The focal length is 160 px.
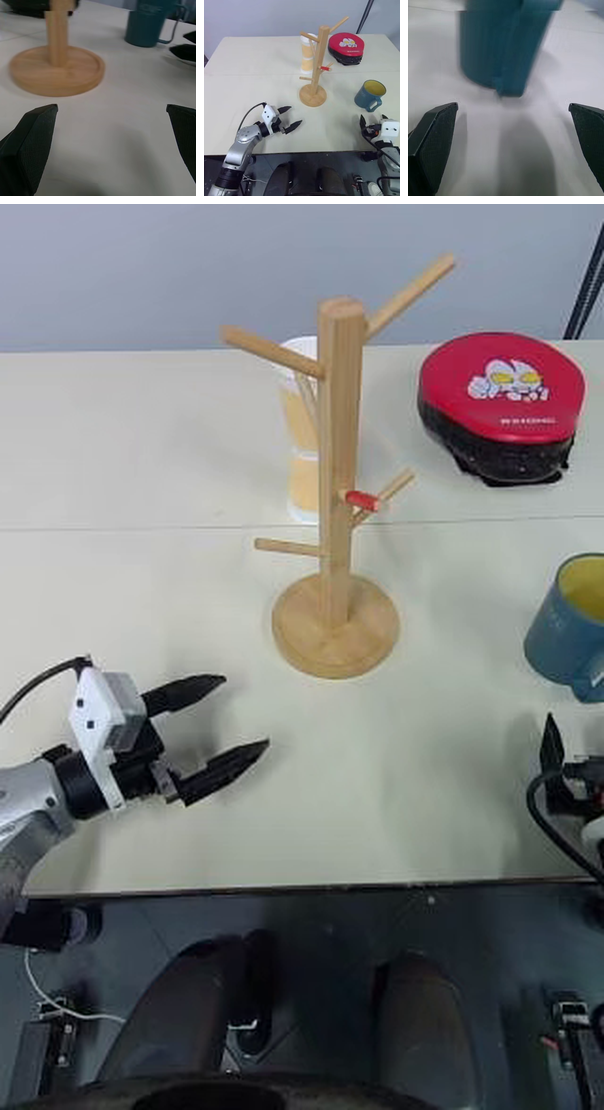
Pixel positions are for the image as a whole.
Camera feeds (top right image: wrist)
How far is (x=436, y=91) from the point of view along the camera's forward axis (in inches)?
4.98

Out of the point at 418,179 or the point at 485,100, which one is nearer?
the point at 418,179

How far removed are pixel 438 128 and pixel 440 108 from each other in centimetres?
1.5

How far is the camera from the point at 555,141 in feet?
0.381

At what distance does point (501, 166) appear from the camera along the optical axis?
0.096m

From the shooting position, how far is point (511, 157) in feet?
0.331

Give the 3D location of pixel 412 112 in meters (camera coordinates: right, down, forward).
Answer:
(-0.067, 0.011, 0.109)

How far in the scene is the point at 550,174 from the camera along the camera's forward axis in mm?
98

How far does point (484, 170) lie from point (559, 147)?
54 millimetres

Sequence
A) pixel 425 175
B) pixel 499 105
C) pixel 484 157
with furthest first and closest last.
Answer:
pixel 499 105
pixel 484 157
pixel 425 175

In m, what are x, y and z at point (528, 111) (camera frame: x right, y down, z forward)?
(0.017, 0.011, 0.131)

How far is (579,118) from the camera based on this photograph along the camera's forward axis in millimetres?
95

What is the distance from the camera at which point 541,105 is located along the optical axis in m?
0.138

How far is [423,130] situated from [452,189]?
0.039m

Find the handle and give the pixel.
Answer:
(511, 78)

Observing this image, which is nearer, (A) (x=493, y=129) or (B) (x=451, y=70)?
(A) (x=493, y=129)

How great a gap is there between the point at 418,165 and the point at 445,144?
0.022 meters

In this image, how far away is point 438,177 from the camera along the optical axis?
6.7 cm
